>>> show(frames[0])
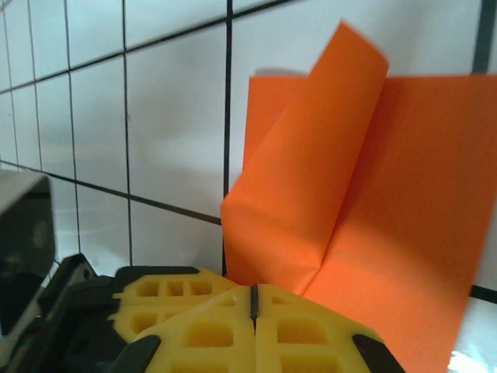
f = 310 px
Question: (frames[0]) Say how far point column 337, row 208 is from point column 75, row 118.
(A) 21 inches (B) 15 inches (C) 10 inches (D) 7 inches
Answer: C

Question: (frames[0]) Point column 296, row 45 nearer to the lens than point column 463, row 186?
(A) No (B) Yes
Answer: A

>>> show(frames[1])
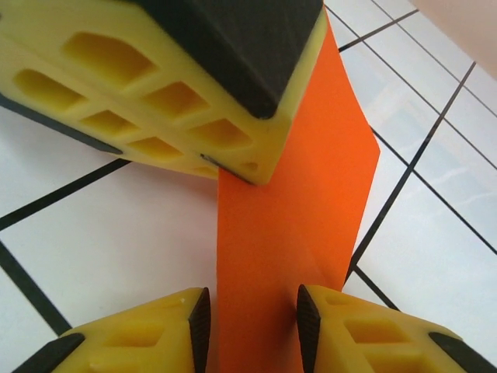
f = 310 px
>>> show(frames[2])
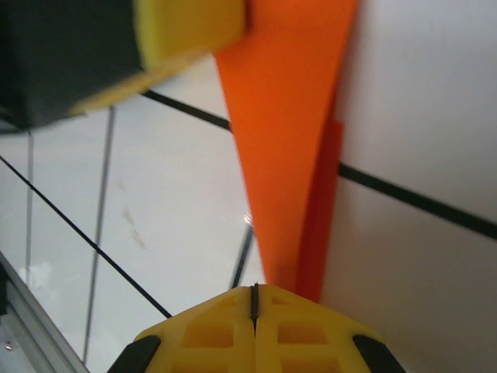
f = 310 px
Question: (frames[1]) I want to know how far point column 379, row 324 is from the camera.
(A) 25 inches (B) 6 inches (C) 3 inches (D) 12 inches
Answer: C

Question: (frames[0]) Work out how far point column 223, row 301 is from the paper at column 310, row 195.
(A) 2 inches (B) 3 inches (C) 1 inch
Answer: A

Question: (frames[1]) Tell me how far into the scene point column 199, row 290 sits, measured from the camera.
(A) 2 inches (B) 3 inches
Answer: B

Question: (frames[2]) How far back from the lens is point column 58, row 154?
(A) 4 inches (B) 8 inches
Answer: B

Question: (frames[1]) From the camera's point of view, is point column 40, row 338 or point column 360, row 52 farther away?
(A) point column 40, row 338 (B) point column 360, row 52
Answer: B

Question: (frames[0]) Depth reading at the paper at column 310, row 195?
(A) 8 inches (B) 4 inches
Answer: B

